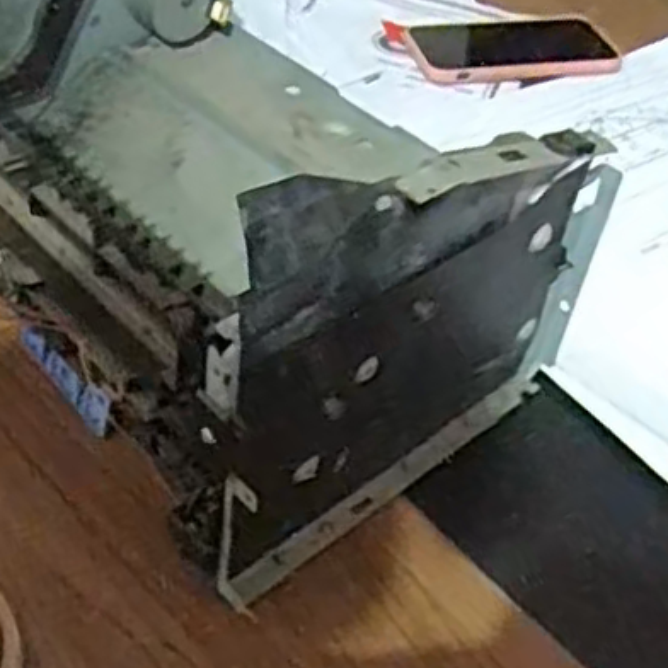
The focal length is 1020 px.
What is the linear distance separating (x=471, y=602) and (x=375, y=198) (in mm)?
190

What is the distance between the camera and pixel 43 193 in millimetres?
398

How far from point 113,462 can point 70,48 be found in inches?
9.31

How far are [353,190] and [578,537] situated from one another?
0.23 metres

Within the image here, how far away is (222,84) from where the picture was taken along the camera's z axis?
1.818 feet

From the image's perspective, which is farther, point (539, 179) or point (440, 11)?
point (440, 11)

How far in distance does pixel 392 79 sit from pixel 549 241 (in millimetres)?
330

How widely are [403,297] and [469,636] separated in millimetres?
145

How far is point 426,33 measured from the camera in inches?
31.10

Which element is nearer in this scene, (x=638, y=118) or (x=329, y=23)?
(x=638, y=118)

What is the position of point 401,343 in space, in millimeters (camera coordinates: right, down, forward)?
(25, 3, 395)

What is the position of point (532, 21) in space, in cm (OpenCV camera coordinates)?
(15.6, -24.8, 80.4)

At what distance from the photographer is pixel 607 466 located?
1.635 ft

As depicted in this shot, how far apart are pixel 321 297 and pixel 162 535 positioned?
15.4cm

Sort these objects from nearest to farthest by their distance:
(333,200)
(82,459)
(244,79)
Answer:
(333,200)
(82,459)
(244,79)

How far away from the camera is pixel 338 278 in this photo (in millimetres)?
339

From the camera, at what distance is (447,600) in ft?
1.43

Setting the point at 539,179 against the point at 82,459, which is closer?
the point at 539,179

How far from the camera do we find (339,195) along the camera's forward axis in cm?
32.4

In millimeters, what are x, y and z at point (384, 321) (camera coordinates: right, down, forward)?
(18, -5, 379)

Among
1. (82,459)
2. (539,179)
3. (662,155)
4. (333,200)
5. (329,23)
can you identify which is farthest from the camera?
(329,23)

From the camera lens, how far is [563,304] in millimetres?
504

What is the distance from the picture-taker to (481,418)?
51.1cm
